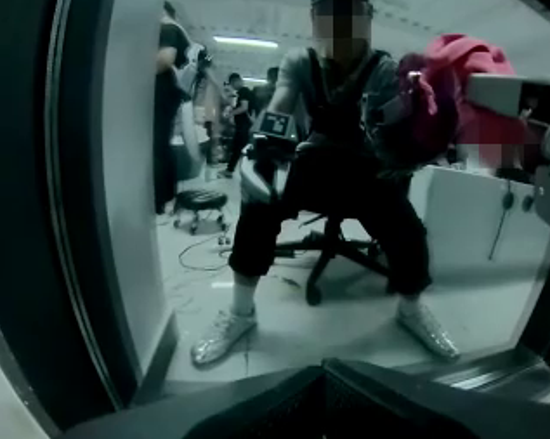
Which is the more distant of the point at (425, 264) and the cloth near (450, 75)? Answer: point at (425, 264)
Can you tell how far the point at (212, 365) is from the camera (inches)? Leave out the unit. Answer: 25
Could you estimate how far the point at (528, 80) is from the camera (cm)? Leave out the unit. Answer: 11
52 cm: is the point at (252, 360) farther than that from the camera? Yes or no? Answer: Yes
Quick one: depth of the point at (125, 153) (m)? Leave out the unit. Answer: 0.41
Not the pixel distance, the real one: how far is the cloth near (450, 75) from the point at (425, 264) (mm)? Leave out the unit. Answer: 696
